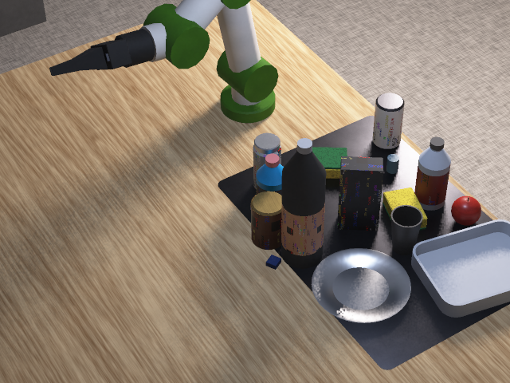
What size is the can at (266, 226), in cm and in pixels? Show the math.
Real size: about 12.4 cm
Endpoints: (266, 191), (266, 249)
Apparent size = 249 - 191 = 58 px
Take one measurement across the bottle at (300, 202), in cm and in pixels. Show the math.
Real size: about 8.6 cm
Endpoints: (281, 202), (324, 204)
Apparent size = sqrt((324 - 281)^2 + (204 - 202)^2) = 43 px
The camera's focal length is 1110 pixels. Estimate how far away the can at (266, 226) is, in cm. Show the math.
Depth = focal length * real size / apparent size = 1110 * 12.4 / 58 = 237.3 cm
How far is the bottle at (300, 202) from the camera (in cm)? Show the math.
Depth = focal length * real size / apparent size = 1110 * 8.6 / 43 = 222.0 cm
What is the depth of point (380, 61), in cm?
392.6
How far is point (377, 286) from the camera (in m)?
2.29
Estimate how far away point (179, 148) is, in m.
2.61
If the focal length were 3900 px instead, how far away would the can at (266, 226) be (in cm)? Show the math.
Depth = focal length * real size / apparent size = 3900 * 12.4 / 58 = 833.8 cm
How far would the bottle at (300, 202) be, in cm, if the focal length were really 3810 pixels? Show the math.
Depth = focal length * real size / apparent size = 3810 * 8.6 / 43 = 762.0 cm
